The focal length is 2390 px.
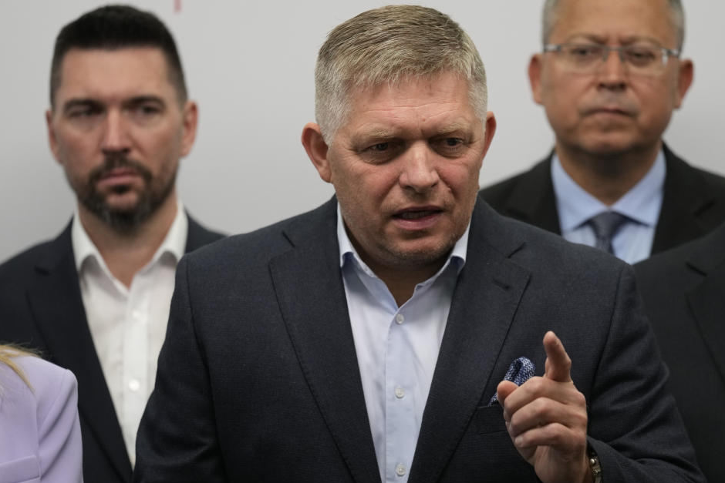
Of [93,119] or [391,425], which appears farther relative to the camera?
[93,119]

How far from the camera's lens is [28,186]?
29.5 ft

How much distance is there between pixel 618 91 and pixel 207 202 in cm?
197

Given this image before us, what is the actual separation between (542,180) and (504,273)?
2651 mm

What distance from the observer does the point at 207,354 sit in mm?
5344

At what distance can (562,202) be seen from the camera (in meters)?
7.92

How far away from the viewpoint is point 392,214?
522cm

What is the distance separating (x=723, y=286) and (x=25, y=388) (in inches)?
81.2

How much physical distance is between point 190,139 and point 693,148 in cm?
198

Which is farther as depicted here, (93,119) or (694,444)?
(93,119)

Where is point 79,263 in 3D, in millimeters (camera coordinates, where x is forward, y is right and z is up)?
(7508, -889, -68)

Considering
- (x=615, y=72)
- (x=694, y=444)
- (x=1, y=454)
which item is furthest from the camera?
(x=615, y=72)

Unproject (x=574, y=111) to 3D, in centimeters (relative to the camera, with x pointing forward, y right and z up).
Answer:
(772, 69, 42)

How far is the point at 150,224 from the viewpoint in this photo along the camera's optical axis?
25.3ft

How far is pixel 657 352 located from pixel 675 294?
3.31 ft

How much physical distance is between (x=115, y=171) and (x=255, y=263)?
2.06m

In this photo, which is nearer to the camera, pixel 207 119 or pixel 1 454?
pixel 1 454

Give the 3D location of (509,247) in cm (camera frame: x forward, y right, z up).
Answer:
(551, 34, -1)

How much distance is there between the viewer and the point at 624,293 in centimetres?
529

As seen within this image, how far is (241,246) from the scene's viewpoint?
566cm

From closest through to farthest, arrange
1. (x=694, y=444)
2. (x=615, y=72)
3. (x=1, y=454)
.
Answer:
(x=1, y=454), (x=694, y=444), (x=615, y=72)

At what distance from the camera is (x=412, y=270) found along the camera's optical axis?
5.49 metres

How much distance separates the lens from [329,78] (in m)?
5.39
